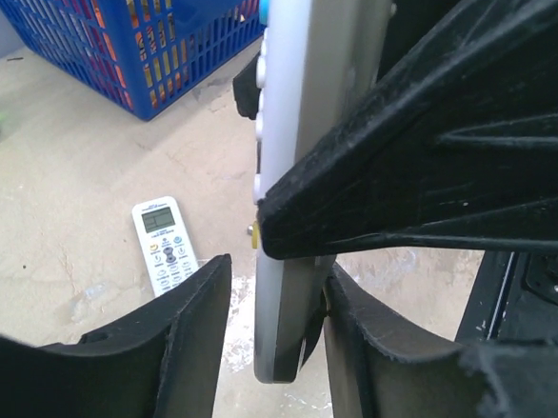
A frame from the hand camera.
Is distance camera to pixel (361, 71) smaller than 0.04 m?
no

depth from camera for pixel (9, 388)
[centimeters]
approximately 4.1 cm

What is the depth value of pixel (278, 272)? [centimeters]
approximately 9.1 cm

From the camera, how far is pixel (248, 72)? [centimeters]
approximately 10.8 cm

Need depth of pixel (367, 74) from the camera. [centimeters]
approximately 6.5 cm

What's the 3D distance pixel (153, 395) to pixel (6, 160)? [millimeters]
approximately 490 mm

